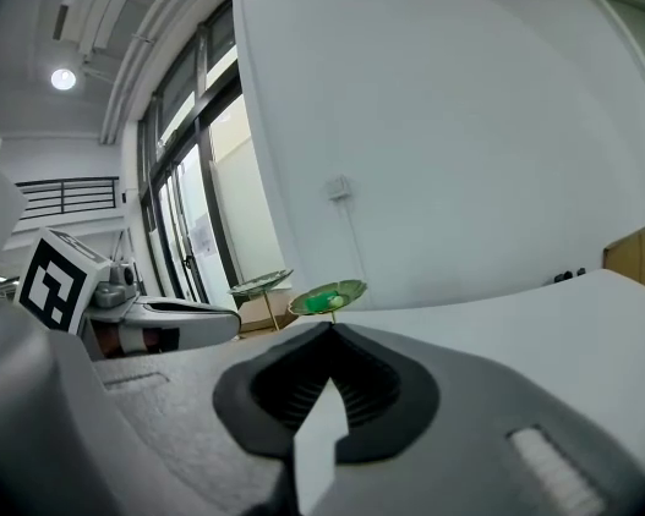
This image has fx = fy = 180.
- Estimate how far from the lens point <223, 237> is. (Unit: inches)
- 62.6 in.
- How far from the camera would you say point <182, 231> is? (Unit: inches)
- 76.0 in.
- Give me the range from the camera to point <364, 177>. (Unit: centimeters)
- 66.4 cm.
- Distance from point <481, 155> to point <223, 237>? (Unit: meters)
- 1.866 m.
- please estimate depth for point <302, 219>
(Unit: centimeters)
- 82.6 cm.
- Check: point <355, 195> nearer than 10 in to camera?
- No.
